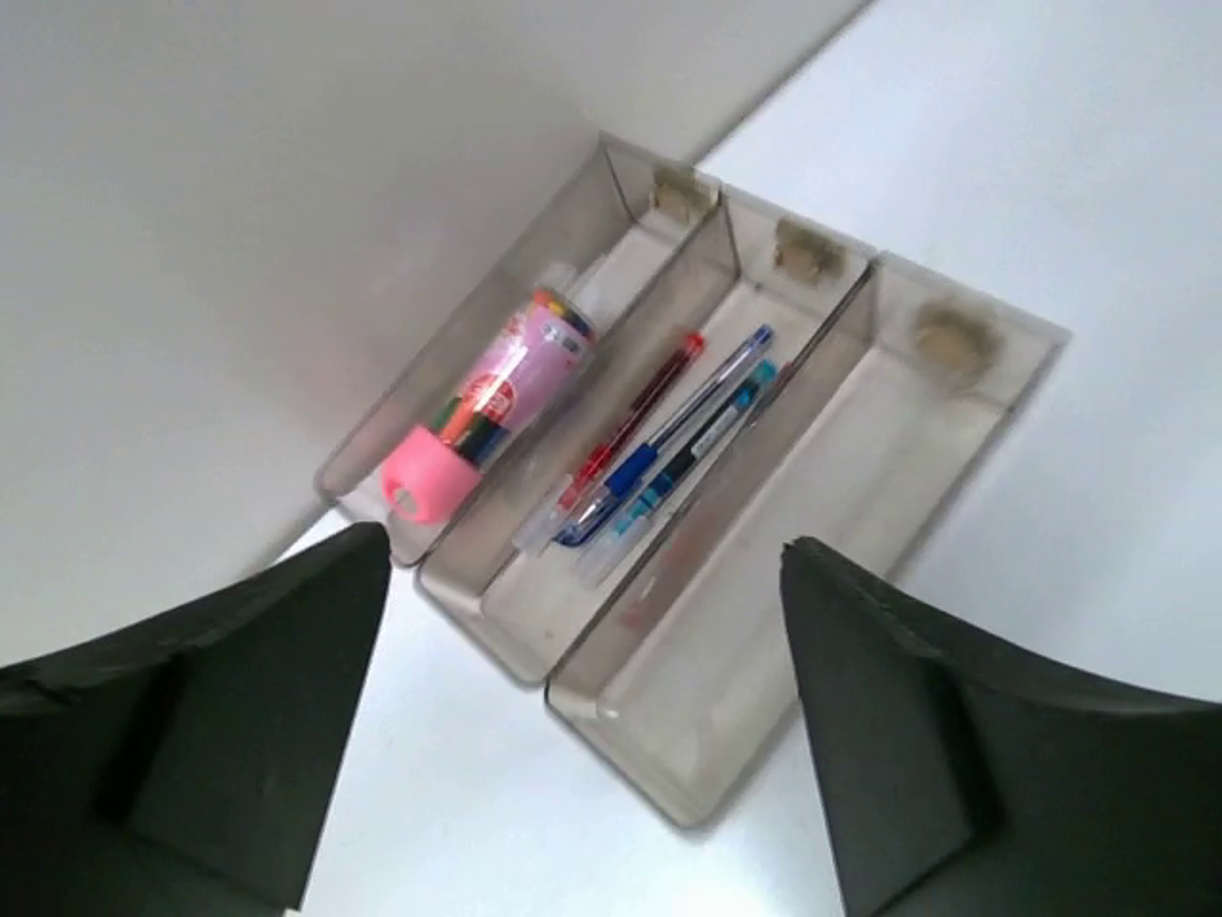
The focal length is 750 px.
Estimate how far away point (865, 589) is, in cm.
11.1
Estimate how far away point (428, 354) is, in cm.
37.2
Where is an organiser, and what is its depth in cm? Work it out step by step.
Position in the image: (659, 658)
Edges: (501, 662), (845, 238)
Size in the image = sqrt((845 - 501)^2 + (662 - 238)^2) = 546 px
Real size ≈ 24.8 cm
Distance = focal length * real size / size in the image = 750 * 24.8 / 546 = 34.1 cm
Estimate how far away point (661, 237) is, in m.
0.423
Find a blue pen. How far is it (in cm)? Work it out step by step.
Position in the image: (631, 526)
Edges: (583, 580), (770, 362)
Size in the image = sqrt((770 - 583)^2 + (580 - 362)^2) = 287 px
Real size ≈ 13.9 cm
Distance = focal length * real size / size in the image = 750 * 13.9 / 287 = 36.3 cm
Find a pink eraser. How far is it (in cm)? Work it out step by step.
Position in the image: (430, 478)
Edges: (391, 453), (455, 507)
Size in the image = sqrt((455 - 391)^2 + (507 - 453)^2) = 84 px
Real size ≈ 4.1 cm
Distance = focal length * real size / size in the image = 750 * 4.1 / 84 = 36.6 cm
